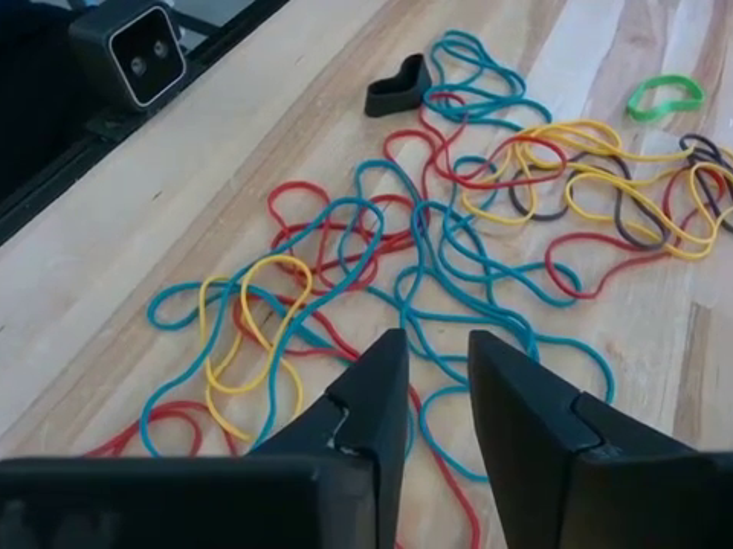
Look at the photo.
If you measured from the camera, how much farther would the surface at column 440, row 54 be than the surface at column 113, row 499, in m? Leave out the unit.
0.311
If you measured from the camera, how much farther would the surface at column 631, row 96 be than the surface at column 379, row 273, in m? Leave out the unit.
0.083
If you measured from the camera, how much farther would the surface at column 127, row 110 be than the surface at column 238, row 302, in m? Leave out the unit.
0.056
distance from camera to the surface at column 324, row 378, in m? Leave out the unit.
0.216
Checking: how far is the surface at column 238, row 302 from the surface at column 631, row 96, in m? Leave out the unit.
0.292
